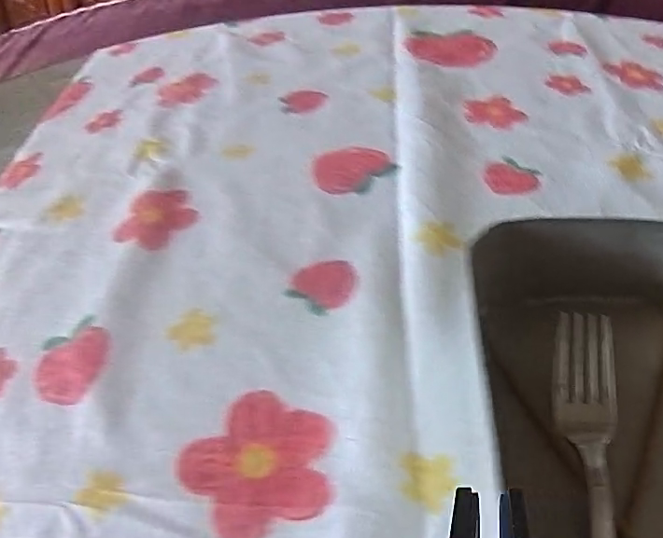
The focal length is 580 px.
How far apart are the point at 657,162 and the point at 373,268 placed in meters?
0.214

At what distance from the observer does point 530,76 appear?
430mm

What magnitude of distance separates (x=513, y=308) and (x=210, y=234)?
179 millimetres

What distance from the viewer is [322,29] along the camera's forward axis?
0.529 meters

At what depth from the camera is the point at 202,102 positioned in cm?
45.3

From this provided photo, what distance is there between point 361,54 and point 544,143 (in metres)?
0.195

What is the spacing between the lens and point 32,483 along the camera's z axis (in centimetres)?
24.1

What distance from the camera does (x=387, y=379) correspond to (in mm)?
252

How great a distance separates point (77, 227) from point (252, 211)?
129 millimetres

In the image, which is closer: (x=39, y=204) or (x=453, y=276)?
(x=453, y=276)

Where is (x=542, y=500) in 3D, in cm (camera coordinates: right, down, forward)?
(8.1, 9.1, 20.1)

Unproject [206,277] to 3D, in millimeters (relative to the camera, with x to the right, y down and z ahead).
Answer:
(-69, 3, 313)

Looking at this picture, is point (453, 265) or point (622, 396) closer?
point (622, 396)

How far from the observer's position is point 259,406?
252mm

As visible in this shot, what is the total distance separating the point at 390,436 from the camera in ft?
0.761

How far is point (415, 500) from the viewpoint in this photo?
211mm

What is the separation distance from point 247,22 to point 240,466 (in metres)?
0.482

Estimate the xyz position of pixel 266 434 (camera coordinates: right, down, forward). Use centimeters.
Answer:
(-3.0, 7.0, 24.2)

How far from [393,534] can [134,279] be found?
0.205 meters

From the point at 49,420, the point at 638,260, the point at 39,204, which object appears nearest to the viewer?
the point at 638,260

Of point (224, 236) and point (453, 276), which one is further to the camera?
point (224, 236)

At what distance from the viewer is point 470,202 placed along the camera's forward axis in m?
0.327

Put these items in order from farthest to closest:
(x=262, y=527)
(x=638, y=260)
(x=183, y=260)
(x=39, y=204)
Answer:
(x=39, y=204), (x=183, y=260), (x=638, y=260), (x=262, y=527)
